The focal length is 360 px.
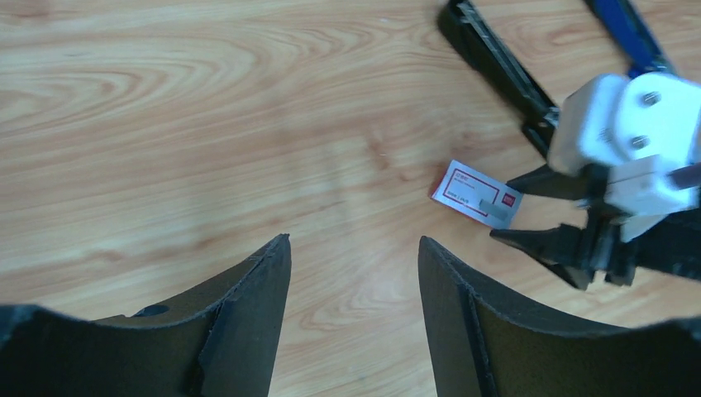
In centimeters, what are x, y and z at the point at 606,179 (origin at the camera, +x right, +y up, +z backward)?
(10.7, 1.0, -15.2)

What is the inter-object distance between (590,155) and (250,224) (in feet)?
0.712

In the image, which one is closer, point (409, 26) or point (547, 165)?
point (547, 165)

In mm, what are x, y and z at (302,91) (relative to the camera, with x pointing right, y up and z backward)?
(-43, 89, -286)

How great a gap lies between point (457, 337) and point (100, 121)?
263 mm

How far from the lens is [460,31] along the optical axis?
0.316 metres

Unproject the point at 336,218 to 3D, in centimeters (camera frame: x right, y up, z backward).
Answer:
(-1.7, -1.4, -28.9)

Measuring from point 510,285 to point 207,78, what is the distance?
1.052 ft

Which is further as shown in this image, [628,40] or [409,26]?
[628,40]

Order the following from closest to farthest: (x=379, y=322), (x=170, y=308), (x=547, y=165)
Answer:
(x=170, y=308) < (x=547, y=165) < (x=379, y=322)

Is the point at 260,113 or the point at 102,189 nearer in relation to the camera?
the point at 102,189

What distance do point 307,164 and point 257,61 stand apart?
88 mm

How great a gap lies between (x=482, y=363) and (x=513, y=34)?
1.235ft

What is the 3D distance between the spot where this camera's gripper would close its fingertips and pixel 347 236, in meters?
0.143

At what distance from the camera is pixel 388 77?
0.312 meters

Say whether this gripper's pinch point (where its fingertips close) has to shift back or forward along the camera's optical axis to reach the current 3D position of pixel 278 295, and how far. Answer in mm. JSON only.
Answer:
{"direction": "back", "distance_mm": 28}

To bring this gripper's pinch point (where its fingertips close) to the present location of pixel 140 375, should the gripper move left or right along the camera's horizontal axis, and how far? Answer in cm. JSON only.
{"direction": "left", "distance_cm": 2.9}

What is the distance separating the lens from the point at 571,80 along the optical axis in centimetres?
38.5

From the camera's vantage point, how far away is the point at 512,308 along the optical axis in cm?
7.8

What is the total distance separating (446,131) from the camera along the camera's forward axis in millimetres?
329

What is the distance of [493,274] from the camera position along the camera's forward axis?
1.107 feet

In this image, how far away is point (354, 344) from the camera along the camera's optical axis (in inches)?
11.36

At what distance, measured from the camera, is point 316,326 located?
0.916 feet

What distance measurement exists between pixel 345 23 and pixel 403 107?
0.086 m

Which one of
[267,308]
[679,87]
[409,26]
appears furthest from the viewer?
[409,26]

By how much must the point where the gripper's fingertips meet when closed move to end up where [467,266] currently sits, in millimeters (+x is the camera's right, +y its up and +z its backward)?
(36, -3, 39)

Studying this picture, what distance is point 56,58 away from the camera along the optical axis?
0.232 metres
